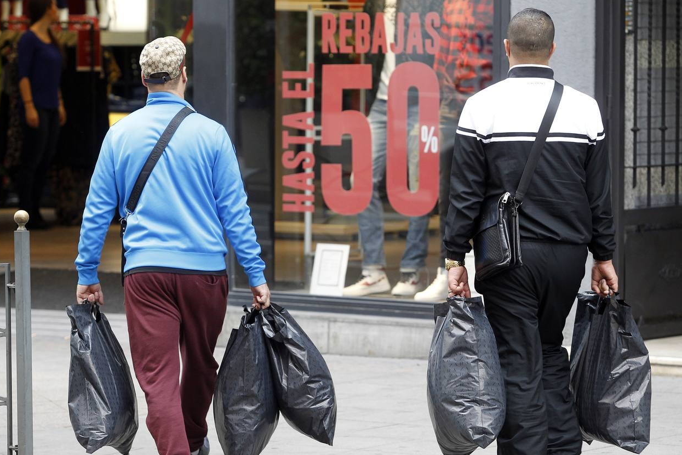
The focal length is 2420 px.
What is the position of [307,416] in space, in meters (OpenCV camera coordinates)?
(-0.14, 0.77, 9.87)

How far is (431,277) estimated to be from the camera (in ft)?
54.9

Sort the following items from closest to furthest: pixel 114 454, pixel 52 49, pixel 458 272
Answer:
pixel 458 272
pixel 114 454
pixel 52 49

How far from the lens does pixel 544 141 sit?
911 cm

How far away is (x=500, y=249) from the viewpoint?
899cm

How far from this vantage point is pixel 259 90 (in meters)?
17.5

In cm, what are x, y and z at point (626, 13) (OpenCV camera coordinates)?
(185, -138, 1568)

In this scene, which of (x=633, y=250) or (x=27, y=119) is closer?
(x=633, y=250)

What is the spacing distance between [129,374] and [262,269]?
0.71 meters

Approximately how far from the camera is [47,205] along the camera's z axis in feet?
105

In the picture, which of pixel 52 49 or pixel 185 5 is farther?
pixel 52 49

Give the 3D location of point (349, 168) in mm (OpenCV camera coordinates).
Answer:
(62, -417, 17142)

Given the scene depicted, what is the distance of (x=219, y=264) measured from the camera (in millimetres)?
10030

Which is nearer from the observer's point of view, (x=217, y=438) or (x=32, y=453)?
(x=32, y=453)

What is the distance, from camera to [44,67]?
28278mm

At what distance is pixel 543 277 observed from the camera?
9197 millimetres

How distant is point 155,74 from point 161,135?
0.28 m

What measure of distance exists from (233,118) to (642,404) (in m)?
8.35

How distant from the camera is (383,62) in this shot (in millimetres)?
16769

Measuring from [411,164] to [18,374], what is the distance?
711cm

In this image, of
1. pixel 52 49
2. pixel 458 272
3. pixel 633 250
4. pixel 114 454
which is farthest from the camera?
pixel 52 49

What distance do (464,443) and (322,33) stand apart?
840cm

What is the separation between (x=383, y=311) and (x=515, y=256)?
780 centimetres
